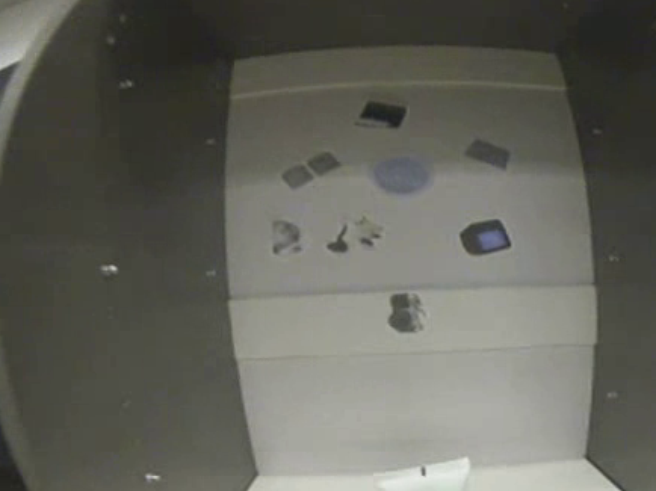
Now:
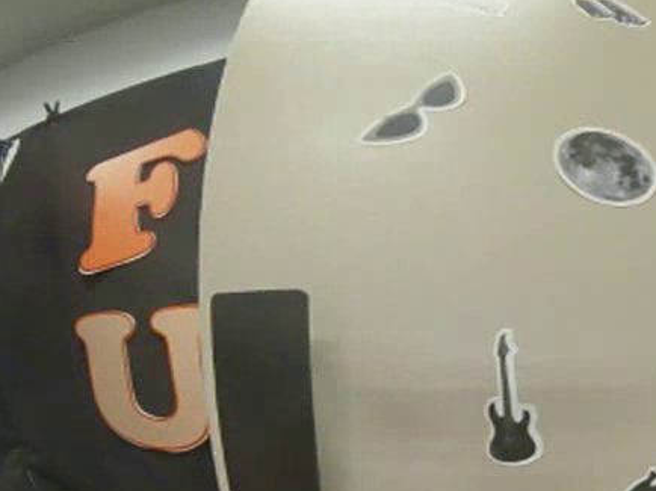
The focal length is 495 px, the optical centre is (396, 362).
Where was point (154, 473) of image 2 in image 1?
hidden
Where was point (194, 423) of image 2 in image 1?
hidden
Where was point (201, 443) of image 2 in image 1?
hidden
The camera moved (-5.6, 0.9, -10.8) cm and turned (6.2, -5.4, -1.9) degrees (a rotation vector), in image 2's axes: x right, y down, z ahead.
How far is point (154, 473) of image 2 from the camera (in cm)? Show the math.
Same point in image 1: hidden, so can't triangulate
Depth by eye ≈ 70.7 cm
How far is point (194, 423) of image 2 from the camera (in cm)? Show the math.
Same point in image 1: hidden, so can't triangulate
Depth by eye ≈ 67.6 cm
